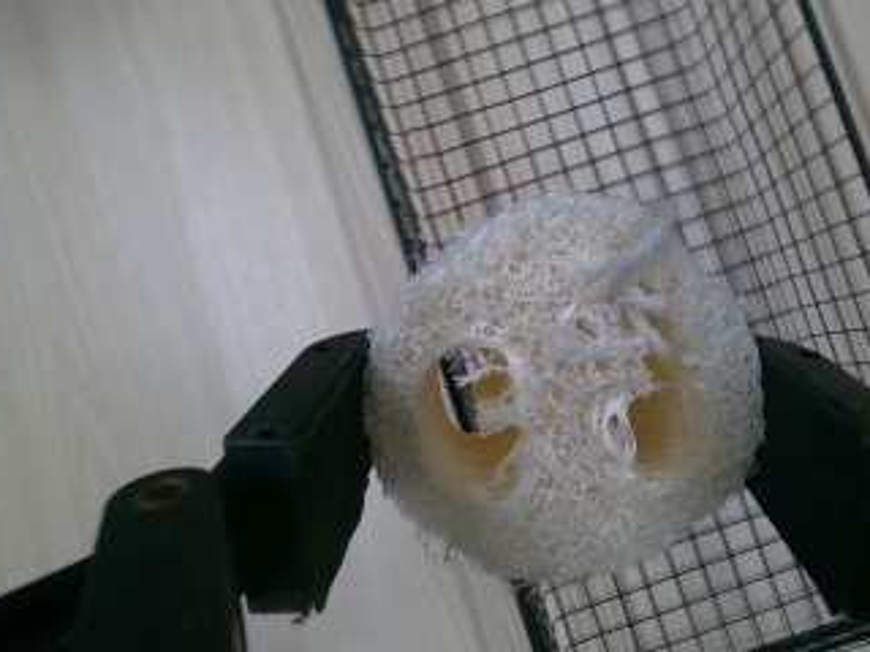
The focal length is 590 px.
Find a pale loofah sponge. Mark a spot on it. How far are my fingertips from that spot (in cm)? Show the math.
Where the fingertips would meet: at (542, 371), depth ≈ 11.2 cm
Pale loofah sponge: at (604, 340), depth ≈ 8.1 cm
Ahead = object depth - fingertip depth = 8.1 - 11.2 = -3.1 cm
Right of the fingertips ≈ 0.6 cm
Down from the fingertips ≈ -0.6 cm
Total distance = sqrt(ahead^2 + right^2 + down^2) = sqrt((-3.1)^2 + 0.6^2 + (-0.6)^2) = 3.2 cm
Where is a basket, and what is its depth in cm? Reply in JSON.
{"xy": [648, 101], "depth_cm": 26.4}
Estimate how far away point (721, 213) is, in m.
0.262
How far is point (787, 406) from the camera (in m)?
0.083
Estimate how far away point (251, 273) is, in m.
0.264
